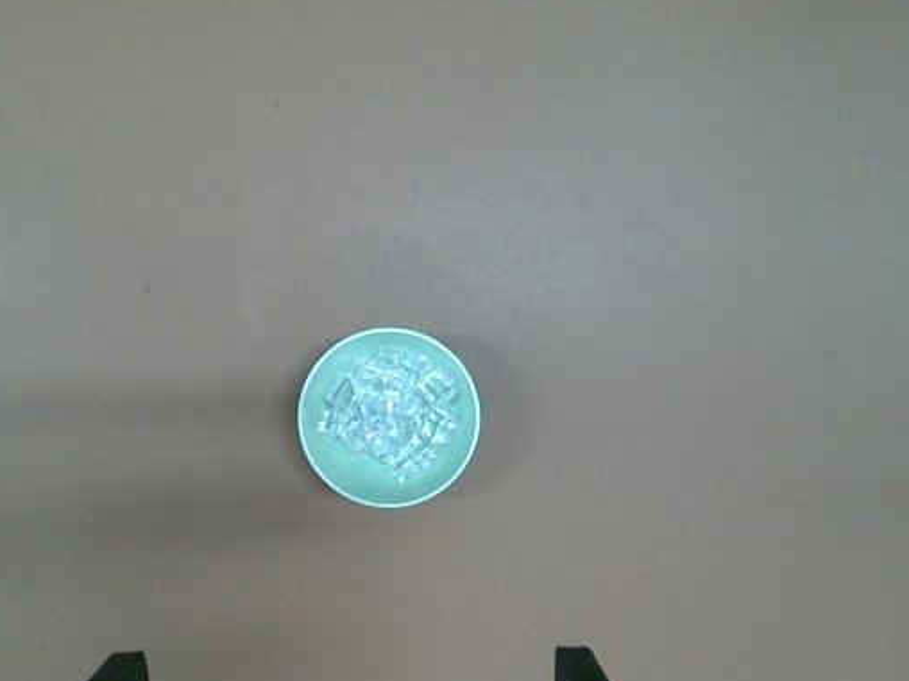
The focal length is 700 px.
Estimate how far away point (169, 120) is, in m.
0.53
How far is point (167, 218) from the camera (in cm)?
54.2
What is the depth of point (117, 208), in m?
0.54
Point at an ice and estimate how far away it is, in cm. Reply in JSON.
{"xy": [389, 413], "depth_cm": 53.9}
